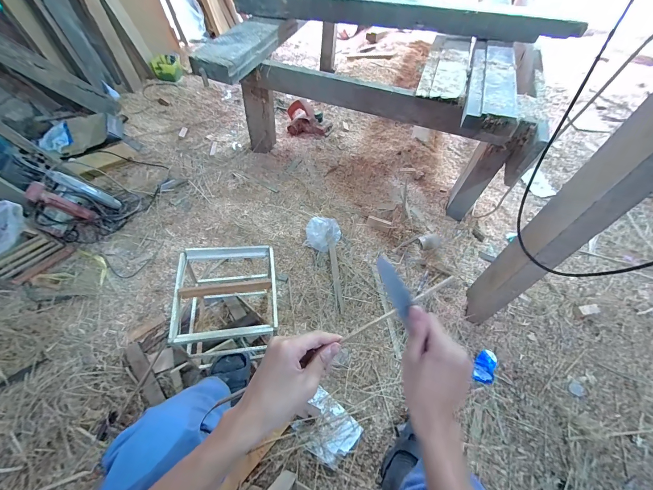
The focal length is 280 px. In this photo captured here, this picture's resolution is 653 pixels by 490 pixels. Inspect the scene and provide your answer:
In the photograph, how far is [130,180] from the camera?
4.118 ft

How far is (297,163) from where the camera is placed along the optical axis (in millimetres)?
1316

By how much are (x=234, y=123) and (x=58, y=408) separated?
135.5cm

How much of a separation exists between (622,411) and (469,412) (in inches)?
19.26

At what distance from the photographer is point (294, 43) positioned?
2.251 meters

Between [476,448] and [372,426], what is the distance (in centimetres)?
28.5

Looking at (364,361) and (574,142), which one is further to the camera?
(574,142)

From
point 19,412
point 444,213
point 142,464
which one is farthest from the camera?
point 444,213

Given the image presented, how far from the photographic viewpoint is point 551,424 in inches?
32.82

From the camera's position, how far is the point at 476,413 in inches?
32.89

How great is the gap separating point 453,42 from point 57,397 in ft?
5.506

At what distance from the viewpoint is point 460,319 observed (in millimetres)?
953

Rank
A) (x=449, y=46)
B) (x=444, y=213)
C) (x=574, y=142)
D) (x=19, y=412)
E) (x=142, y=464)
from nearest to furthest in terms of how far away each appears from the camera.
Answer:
(x=142, y=464)
(x=19, y=412)
(x=449, y=46)
(x=444, y=213)
(x=574, y=142)

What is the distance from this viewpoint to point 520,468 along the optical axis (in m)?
0.782

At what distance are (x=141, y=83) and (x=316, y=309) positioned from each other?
1.650 meters

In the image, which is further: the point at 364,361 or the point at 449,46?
the point at 449,46

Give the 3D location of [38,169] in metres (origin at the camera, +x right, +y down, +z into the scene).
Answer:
(-1.109, -0.291, 1.086)

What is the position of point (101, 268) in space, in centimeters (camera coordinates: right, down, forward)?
(-81.1, 8.6, 101.5)

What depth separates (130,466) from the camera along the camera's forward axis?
0.319 m

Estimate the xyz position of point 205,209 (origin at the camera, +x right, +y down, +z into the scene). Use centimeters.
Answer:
(-51.7, -15.1, 120.5)

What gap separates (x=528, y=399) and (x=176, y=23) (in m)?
2.750

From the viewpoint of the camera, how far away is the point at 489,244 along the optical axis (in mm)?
1219

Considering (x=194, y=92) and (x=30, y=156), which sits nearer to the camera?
(x=30, y=156)
